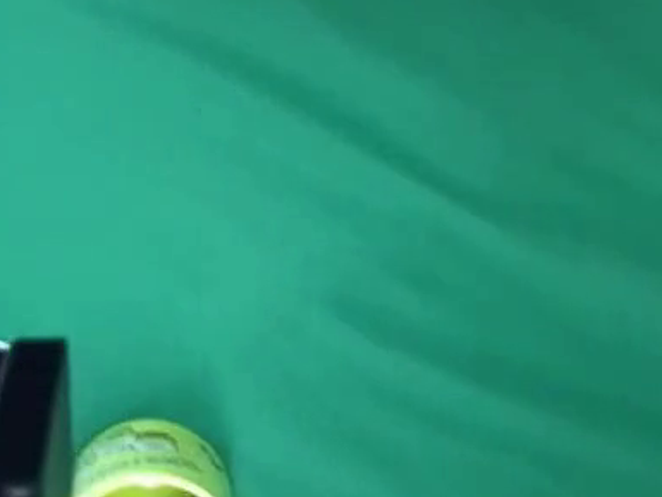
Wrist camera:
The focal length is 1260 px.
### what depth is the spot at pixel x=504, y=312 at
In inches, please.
It's roughly 25.8 in from the lens.

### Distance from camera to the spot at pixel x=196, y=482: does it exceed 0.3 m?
yep

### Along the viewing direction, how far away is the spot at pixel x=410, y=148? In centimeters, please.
Roughly 63.9 cm.

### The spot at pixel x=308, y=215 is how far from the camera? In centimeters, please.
It's 63.6 cm away.

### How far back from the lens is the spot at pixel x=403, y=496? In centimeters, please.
Looks like 66.2 cm.

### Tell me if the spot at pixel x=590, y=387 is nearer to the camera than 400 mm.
nope

